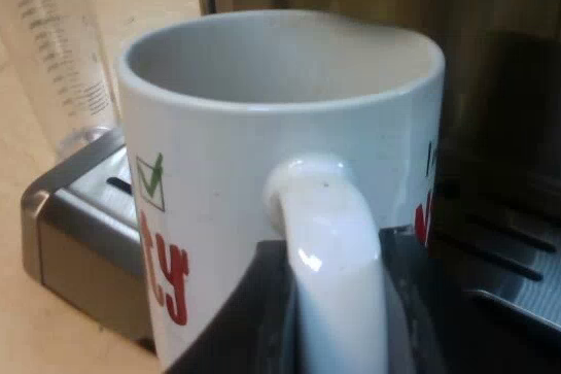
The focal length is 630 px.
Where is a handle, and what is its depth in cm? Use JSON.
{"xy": [323, 216], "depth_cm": 10.6}
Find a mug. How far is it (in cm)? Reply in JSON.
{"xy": [278, 124], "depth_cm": 12.2}
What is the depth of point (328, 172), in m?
0.12
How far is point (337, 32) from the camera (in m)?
0.18
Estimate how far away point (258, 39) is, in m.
0.19
